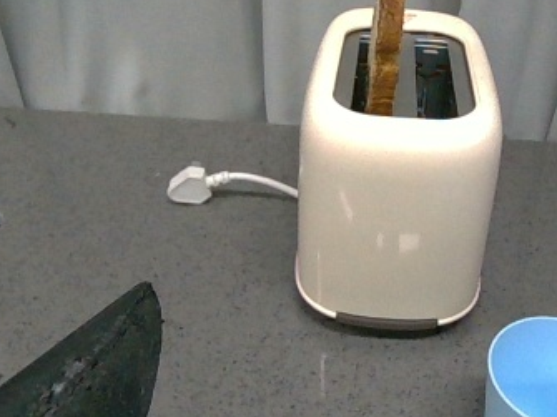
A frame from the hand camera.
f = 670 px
Of pixel column 15, row 55 and pixel column 75, row 379, which one is farther from the camera?
Answer: Pixel column 15, row 55
Looking at this photo, is pixel column 330, row 29 or pixel column 502, row 351 farther from where the picture was taken?
Answer: Pixel column 330, row 29
Quick one: pixel column 42, row 296 or pixel column 416, row 98, which is farther out from the camera?
Answer: Pixel column 42, row 296
Camera-to-pixel column 539, row 67 range?
Answer: 25.6 inches
